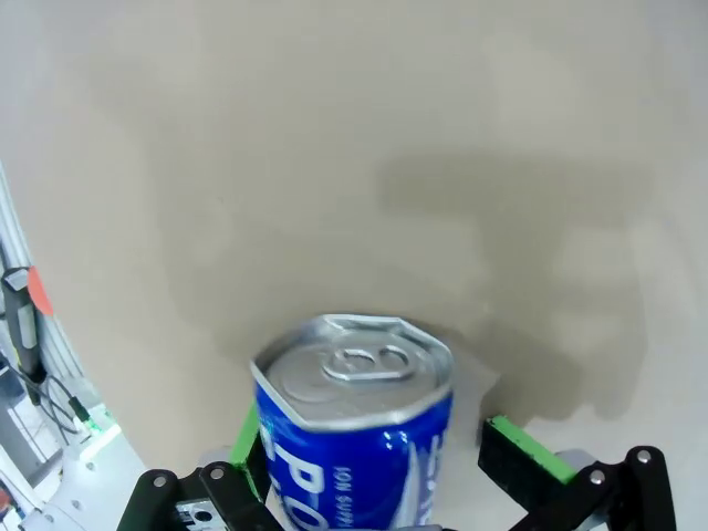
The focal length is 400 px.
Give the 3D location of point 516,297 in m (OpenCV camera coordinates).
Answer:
(0.053, 0.006, 0.116)

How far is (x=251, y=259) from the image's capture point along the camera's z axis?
14.2 centimetres

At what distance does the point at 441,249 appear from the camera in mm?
118

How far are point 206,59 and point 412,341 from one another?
0.115 metres

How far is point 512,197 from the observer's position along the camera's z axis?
0.343 ft

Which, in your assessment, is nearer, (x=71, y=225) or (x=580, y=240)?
(x=580, y=240)

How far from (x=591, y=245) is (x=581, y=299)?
0.69 inches

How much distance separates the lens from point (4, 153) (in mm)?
166

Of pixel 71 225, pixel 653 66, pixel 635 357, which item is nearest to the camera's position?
pixel 653 66

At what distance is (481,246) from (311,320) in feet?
0.186

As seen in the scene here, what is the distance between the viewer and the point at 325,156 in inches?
4.68

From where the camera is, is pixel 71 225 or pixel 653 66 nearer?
pixel 653 66

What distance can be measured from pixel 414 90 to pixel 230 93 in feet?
0.196

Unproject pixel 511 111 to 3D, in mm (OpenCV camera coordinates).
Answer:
(45, -45, 95)

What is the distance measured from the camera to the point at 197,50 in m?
0.115

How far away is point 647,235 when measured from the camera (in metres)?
0.094

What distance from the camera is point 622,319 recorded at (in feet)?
0.348

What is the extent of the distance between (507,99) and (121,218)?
6.07 inches

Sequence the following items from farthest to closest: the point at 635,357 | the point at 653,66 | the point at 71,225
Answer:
the point at 71,225, the point at 635,357, the point at 653,66

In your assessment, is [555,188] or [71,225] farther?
[71,225]

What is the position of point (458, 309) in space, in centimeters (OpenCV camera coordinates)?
(3.6, 1.0, 12.3)

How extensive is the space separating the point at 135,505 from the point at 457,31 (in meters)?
0.147

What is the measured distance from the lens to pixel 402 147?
0.110 metres
